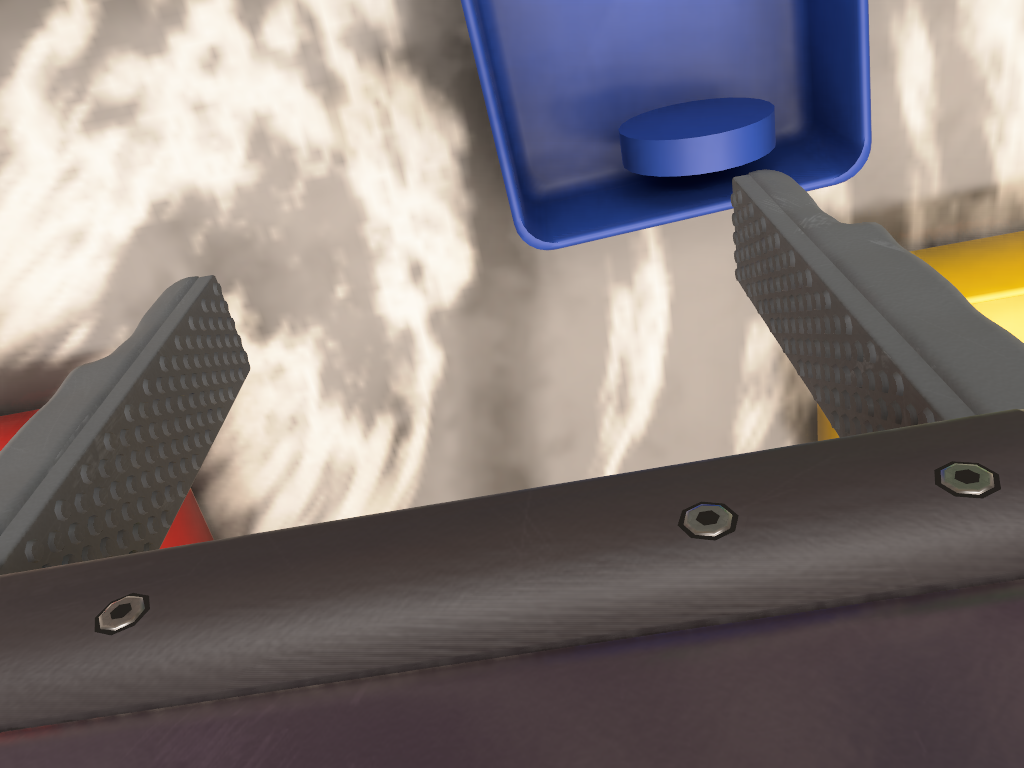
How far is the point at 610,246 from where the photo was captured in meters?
0.29

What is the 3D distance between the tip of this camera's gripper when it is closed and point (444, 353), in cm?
12.3

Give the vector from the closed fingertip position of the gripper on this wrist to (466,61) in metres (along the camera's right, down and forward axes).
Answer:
(-0.007, -0.075, 0.074)

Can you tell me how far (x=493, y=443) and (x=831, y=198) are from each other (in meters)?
0.15

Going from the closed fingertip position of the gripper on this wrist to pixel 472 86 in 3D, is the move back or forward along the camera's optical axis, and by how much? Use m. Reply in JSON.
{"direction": "forward", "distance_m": 0.078}

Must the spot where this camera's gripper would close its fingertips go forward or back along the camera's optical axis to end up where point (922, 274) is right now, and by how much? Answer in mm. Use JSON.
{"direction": "back", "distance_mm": 63}

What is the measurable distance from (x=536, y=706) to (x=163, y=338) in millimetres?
123

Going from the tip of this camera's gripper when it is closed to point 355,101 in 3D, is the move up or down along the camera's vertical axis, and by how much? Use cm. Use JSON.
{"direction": "up", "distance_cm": 6.5}

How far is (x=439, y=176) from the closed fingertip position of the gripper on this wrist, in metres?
0.10

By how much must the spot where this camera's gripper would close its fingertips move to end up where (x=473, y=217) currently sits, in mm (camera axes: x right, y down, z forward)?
(-6, -32, 98)

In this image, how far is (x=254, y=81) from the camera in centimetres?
25.9

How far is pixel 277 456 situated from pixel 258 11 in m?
0.16

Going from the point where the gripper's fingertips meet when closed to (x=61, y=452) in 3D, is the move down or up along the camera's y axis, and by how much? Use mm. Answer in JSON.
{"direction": "down", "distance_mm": 33}

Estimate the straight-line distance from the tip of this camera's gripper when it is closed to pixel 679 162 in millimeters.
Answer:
78

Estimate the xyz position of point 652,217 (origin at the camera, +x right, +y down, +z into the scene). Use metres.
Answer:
(0.040, -0.047, 0.238)

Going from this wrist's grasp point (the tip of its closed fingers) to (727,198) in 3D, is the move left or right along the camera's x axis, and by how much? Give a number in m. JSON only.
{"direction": "right", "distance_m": 0.068}

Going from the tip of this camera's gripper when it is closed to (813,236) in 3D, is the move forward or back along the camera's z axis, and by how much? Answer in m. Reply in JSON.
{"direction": "back", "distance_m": 0.045}

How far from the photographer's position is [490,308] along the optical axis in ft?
0.98

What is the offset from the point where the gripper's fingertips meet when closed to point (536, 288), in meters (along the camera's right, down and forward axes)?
(0.016, -0.010, 0.111)

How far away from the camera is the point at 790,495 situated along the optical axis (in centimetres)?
7.0
